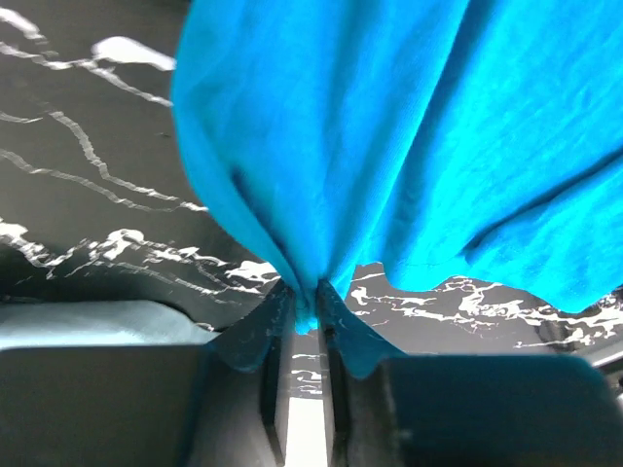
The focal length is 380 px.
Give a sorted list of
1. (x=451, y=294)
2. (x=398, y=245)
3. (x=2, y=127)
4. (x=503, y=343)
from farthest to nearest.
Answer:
1. (x=503, y=343)
2. (x=451, y=294)
3. (x=398, y=245)
4. (x=2, y=127)

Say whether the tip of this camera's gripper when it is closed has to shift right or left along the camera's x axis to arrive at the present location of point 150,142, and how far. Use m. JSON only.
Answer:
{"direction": "left", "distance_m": 0.061}

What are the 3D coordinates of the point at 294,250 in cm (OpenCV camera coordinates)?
(-0.7, 0.5, 14.8)

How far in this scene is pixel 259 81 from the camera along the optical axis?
12.6cm

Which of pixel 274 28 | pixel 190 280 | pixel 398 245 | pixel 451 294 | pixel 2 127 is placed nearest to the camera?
pixel 274 28

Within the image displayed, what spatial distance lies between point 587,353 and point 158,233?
374 millimetres

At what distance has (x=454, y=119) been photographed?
13.4 centimetres

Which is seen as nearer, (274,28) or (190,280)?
(274,28)

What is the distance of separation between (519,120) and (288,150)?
8.6 centimetres

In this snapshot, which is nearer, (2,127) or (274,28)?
(274,28)

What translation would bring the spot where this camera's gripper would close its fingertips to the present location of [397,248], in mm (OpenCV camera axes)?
(43, -14, 34)

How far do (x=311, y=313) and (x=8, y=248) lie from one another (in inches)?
6.63

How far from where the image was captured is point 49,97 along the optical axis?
0.130m

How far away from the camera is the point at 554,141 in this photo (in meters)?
0.147

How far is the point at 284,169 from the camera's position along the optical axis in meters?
0.144

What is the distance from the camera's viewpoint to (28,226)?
183 millimetres

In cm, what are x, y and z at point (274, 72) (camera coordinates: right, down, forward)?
(-1.2, -5.4, 12.4)

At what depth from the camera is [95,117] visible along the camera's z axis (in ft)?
0.450

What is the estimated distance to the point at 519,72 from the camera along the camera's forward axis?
0.125m

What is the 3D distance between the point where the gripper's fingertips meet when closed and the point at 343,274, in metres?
0.017

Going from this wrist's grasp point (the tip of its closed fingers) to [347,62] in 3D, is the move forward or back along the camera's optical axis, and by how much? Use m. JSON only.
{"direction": "back", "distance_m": 0.027}

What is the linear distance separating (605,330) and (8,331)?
1.356 ft

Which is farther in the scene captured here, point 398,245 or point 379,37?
point 398,245

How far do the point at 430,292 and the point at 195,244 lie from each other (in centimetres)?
14.8

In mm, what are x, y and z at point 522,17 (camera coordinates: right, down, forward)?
(62, -65, 111)

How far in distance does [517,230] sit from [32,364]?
0.191m

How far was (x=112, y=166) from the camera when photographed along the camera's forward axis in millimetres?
156
